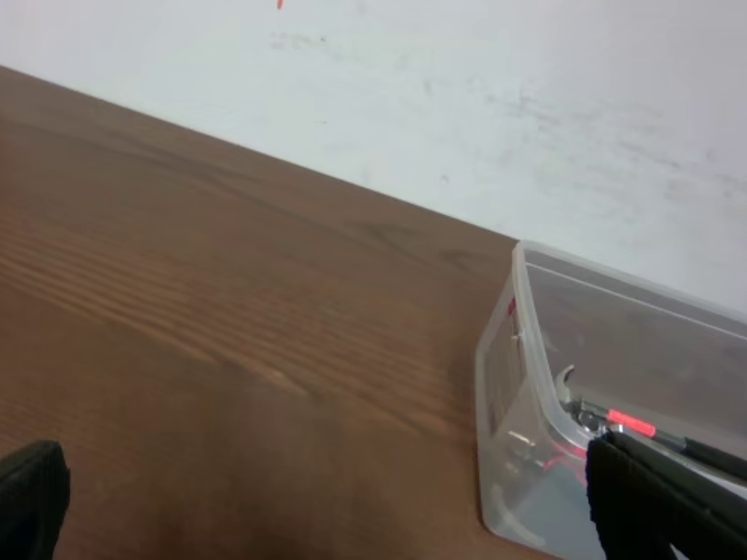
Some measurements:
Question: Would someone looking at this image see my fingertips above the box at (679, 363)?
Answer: No

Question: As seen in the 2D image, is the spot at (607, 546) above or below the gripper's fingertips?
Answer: Below

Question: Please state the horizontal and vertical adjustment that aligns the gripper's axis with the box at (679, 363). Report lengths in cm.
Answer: Right by 26.6 cm, then down by 16.0 cm

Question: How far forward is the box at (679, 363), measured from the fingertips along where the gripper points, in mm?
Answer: Approximately 257 mm

